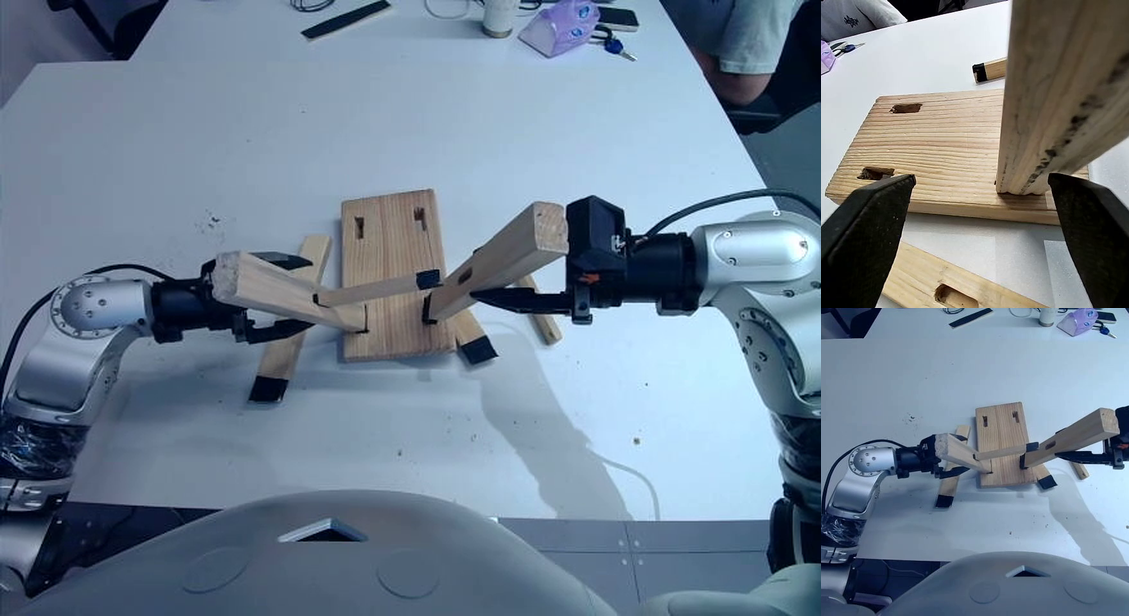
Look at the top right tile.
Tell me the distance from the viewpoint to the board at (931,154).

Approx. 18.0 centimetres.

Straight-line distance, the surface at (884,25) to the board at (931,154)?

Approx. 85.7 centimetres.

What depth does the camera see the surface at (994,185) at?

Approx. 15.0 centimetres.

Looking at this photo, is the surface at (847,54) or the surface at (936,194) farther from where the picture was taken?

The surface at (847,54).

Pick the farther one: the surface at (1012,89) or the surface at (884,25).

The surface at (884,25).

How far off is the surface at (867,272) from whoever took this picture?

Approx. 5.8 centimetres.

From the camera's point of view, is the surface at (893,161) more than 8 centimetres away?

Yes.

